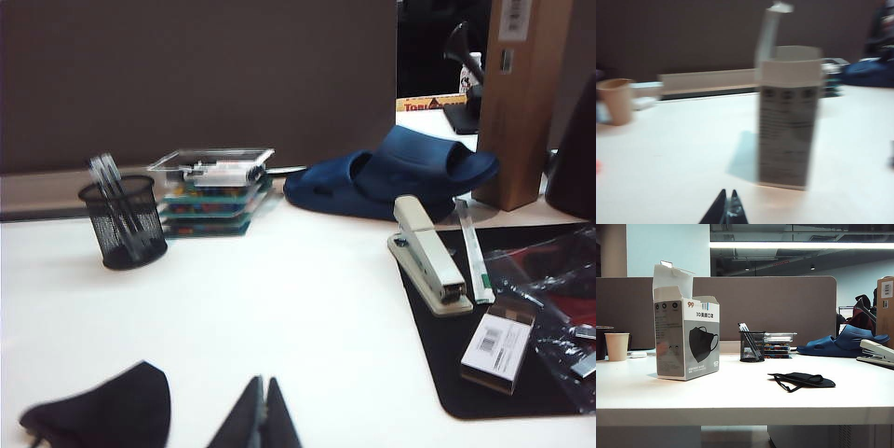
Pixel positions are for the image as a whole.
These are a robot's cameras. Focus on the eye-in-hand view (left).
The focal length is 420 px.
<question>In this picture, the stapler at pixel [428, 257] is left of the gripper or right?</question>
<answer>Right</answer>
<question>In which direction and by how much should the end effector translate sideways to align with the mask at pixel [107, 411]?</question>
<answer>14.8 cm to the left</answer>
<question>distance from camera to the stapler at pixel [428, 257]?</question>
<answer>Roughly 41.8 cm</answer>
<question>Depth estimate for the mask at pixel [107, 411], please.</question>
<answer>Roughly 33.5 cm</answer>
